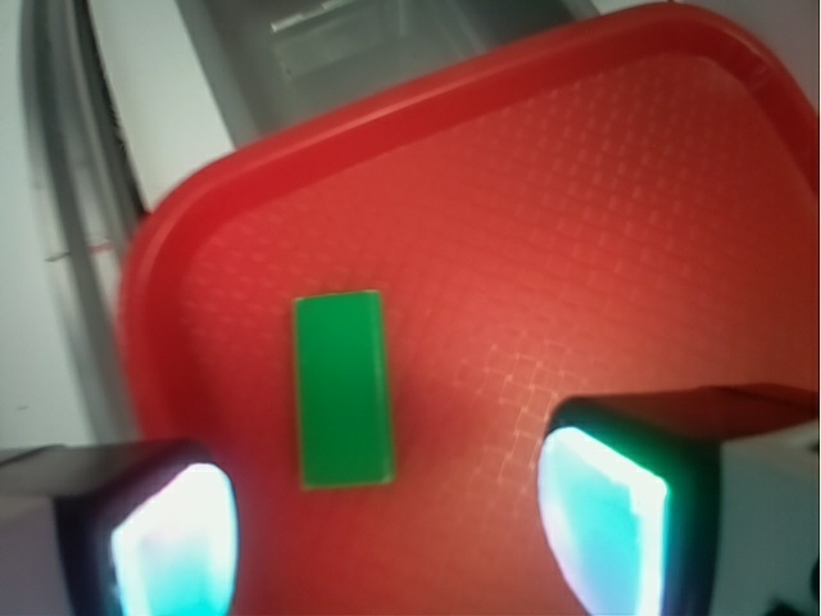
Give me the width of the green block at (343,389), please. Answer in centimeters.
2.9 centimeters
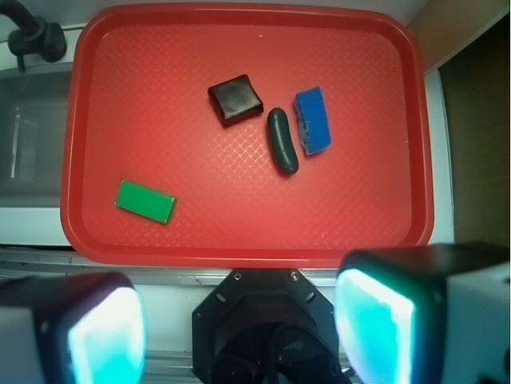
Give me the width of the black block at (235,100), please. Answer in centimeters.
4.6 centimeters
